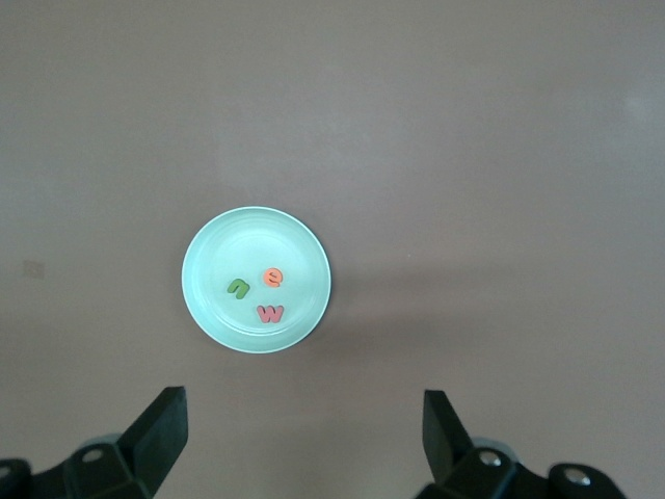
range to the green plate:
55.2 centimetres
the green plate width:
19.8 centimetres
